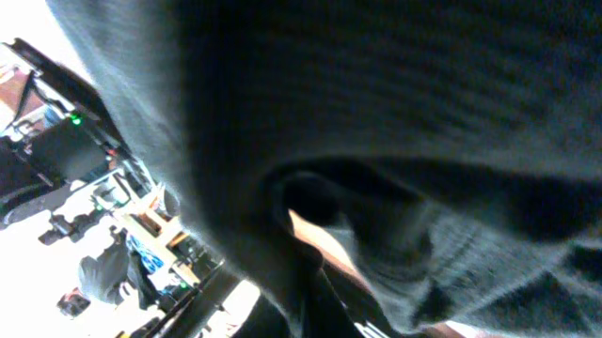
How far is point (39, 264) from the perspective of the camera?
159.0 cm

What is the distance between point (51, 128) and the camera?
33.7 centimetres

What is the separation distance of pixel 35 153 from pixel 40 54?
167 mm

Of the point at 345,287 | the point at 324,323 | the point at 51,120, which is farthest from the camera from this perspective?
the point at 51,120

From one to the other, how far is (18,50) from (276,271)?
0.535 m

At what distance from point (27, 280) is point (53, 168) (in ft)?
5.905

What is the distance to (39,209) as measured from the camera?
1.052 feet

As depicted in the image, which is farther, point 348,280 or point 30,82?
point 30,82

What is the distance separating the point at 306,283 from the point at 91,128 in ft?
1.199

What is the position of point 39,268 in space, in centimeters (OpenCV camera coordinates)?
(-136.1, 53.2, 159.2)

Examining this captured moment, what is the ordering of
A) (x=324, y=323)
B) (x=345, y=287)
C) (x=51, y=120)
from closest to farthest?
(x=324, y=323) < (x=345, y=287) < (x=51, y=120)

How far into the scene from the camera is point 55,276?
1.596 m

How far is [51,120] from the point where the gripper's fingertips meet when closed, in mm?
433

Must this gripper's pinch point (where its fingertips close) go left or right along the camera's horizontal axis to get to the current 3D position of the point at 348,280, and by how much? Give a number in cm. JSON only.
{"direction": "right", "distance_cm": 4.3}

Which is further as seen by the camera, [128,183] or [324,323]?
[128,183]

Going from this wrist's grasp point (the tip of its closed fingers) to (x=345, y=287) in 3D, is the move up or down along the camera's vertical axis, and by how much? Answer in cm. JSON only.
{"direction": "down", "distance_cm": 6.7}

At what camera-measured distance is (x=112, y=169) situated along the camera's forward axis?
1.231 ft

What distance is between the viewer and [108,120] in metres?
0.348

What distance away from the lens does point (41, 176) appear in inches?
12.24

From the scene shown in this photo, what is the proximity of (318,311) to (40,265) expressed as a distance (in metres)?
2.101

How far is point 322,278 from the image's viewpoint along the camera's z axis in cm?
8.0

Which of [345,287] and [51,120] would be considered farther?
[51,120]

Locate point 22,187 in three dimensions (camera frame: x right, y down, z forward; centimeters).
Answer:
(-26.7, 1.9, 29.2)

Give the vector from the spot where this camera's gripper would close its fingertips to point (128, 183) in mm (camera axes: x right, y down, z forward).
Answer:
(-219, -15, 297)

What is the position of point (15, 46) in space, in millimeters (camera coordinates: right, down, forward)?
(-388, -167, 416)

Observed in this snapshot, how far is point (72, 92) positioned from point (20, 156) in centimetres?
9.7

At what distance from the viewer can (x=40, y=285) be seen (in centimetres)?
159.1
